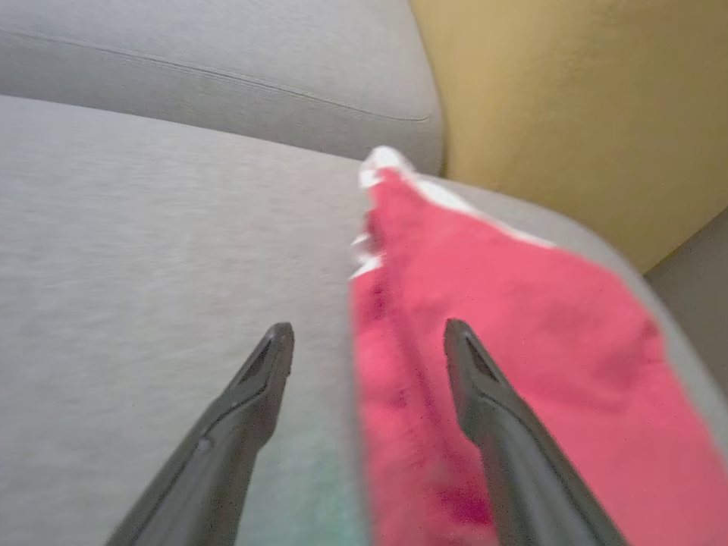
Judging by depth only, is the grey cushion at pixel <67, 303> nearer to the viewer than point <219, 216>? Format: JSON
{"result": true}

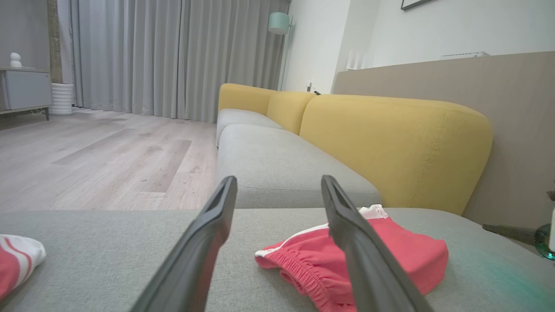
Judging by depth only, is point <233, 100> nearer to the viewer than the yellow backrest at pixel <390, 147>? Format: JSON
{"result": false}

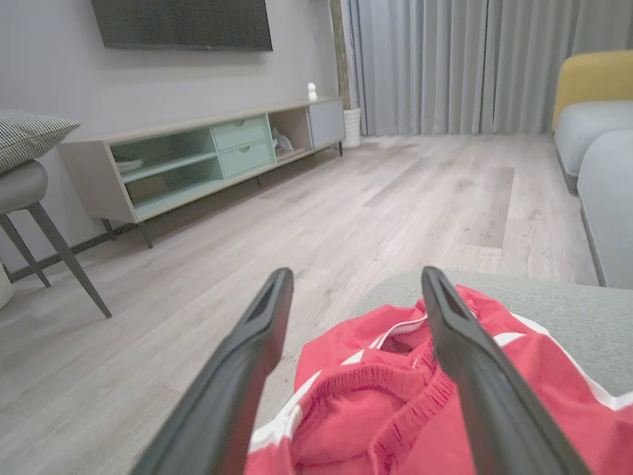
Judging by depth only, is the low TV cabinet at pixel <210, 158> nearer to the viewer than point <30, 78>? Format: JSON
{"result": false}

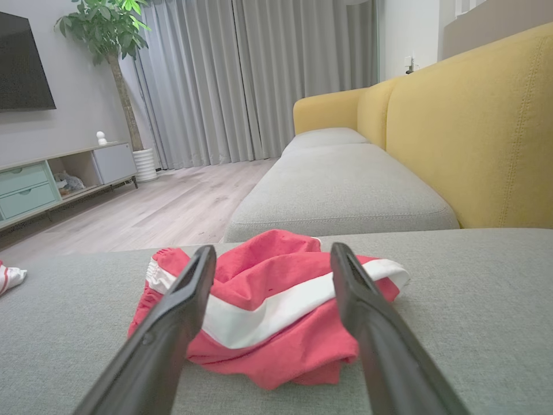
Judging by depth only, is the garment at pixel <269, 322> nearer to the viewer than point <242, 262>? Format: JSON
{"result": true}

